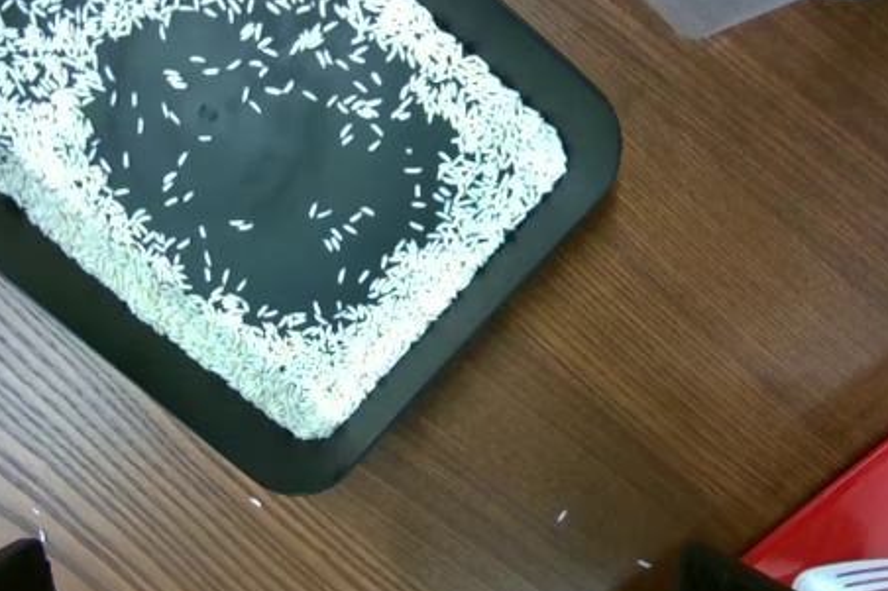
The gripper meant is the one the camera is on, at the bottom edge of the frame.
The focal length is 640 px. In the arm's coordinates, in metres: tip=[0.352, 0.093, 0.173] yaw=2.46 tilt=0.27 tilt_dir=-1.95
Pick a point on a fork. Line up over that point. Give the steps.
Fork: at (861, 584)
Spot straight below the gripper: (399, 345)
Error right in the image ≈ 0.203 m
Error up in the image ≈ -0.102 m
Image right, in the arm's axes = (cos(yaw), sin(yaw)) = (cos(2.46), sin(2.46)) = (-0.777, 0.630)
Image up, in the arm's axes = (-sin(yaw), cos(yaw)) = (-0.630, -0.777)
Move = error right × image right + error up × image up = 0.203 × (-0.777, 0.630) + (-0.102) × (-0.630, -0.777) = (-0.093, 0.207) m
New position = tip + move = (0.352, 0.093) + (-0.093, 0.207) = (0.259, 0.300) m
Distance to move = √((-0.093)² + 0.207²) = 0.227 m
Lined up before the move (within 0.02 m)? 0.227 ≥ 0.02, so no
